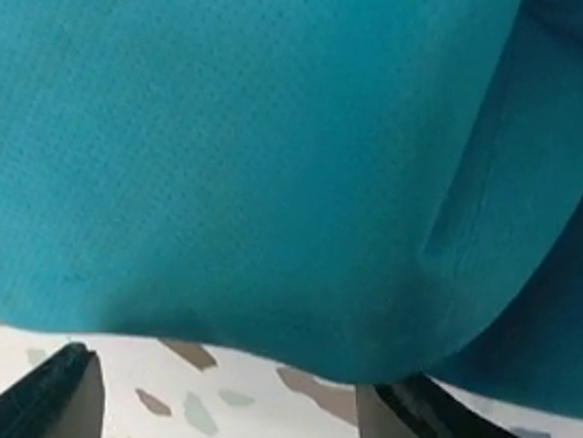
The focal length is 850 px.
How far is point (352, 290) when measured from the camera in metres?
0.116

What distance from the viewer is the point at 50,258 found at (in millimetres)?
130

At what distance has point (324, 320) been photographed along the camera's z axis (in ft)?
0.394

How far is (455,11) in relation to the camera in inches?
3.84

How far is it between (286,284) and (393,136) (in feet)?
0.089

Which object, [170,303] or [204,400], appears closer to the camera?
[170,303]

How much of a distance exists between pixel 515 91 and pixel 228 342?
0.056m

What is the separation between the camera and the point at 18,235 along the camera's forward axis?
5.12 inches

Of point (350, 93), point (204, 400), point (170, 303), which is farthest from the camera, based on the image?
point (204, 400)

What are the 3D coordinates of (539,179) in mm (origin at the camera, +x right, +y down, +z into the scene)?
(33, -5, 115)

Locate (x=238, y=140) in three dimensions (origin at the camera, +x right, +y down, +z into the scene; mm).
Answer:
(-7, -10, 111)

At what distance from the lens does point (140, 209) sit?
12.0 centimetres

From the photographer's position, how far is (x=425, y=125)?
104mm

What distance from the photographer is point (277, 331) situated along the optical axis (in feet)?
0.409

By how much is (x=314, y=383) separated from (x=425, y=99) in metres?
0.093

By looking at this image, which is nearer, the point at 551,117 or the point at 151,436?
the point at 551,117

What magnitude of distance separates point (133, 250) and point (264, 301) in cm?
2.1

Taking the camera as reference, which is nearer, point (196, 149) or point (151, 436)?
point (196, 149)

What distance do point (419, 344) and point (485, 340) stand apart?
21 mm

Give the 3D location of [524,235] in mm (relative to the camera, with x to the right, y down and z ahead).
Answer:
(31, 2, 116)

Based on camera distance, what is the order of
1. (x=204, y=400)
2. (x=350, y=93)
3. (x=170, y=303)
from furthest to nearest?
(x=204, y=400) > (x=170, y=303) > (x=350, y=93)

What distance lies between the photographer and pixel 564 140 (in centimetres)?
11.4

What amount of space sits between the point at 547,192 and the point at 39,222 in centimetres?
7.4
